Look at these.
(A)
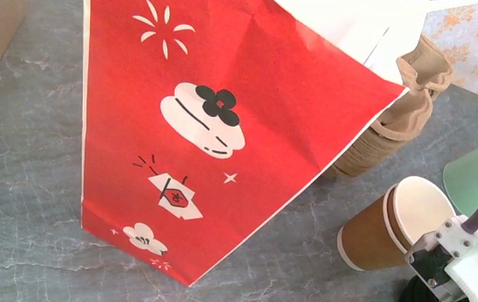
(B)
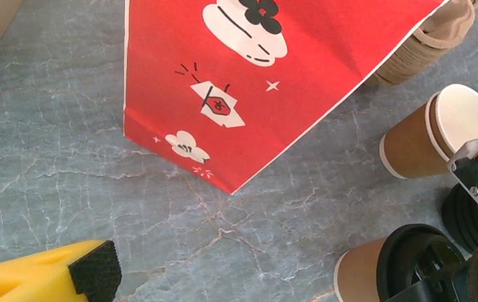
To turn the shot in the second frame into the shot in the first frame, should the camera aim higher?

yes

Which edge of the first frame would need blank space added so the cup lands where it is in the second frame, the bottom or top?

bottom

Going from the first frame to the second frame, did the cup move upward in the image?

yes

